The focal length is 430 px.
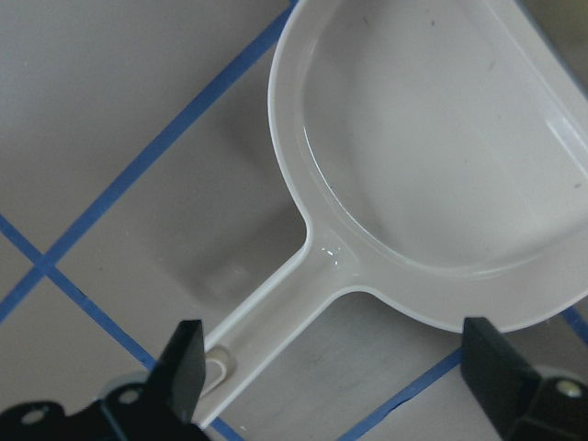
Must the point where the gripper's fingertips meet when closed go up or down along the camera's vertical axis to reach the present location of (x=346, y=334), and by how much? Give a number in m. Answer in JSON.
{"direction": "down", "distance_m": 0.040}

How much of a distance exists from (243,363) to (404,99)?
0.567ft

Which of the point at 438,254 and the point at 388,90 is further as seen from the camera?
the point at 438,254

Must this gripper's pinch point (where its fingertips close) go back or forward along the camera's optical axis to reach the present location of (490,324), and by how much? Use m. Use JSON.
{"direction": "back", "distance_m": 0.024}

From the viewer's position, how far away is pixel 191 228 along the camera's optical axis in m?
0.278

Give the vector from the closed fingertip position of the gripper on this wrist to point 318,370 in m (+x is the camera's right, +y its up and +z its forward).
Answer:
(0.000, -0.067, 0.140)

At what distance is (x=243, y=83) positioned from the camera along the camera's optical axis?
256 millimetres

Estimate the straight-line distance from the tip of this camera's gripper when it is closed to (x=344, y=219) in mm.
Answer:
114

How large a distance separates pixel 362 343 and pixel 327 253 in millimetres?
95

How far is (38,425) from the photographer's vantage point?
8.6 centimetres

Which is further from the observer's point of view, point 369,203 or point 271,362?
point 271,362

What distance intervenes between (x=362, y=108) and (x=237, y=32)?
0.279 feet

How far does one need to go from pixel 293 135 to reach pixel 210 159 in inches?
2.20

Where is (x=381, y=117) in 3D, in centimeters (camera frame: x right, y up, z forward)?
(4.8, 6.1, 25.5)

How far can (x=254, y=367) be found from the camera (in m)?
0.217

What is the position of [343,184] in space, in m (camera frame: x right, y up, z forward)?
(0.026, 0.022, 0.264)

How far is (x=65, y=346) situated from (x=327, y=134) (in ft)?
0.769

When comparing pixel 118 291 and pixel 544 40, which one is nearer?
pixel 544 40

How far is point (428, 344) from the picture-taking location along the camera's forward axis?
0.291 meters

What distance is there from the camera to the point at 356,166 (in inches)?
10.31

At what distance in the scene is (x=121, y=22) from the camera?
250mm

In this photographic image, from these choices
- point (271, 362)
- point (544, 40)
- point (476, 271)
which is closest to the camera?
point (544, 40)

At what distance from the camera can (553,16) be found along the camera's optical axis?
0.241m

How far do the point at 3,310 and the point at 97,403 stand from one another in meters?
0.261

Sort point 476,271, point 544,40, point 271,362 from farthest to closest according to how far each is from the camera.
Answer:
point 271,362 > point 476,271 > point 544,40

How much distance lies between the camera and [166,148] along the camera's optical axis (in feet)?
0.874

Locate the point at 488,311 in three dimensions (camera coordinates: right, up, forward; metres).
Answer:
(0.106, -0.052, 0.243)
